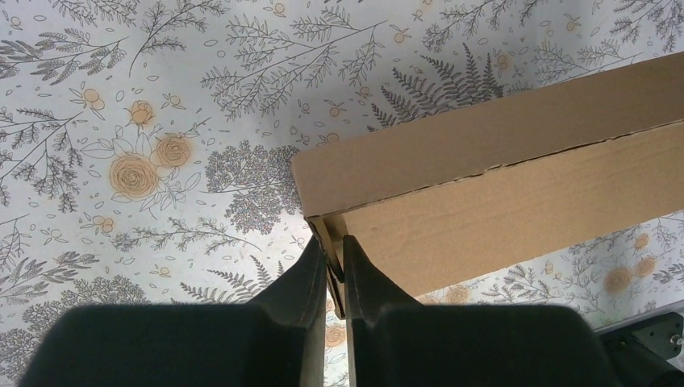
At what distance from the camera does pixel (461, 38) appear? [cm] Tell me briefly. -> 32 cm or so.
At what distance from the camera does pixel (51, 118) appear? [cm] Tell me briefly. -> 28 cm or so.
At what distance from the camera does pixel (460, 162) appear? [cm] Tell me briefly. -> 12 cm or so.
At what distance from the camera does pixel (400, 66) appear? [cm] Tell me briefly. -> 32 cm or so.
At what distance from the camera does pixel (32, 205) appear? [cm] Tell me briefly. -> 29 cm or so.
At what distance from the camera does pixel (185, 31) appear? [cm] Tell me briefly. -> 28 cm or so.
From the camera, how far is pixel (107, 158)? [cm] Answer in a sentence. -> I'd estimate 29 cm.
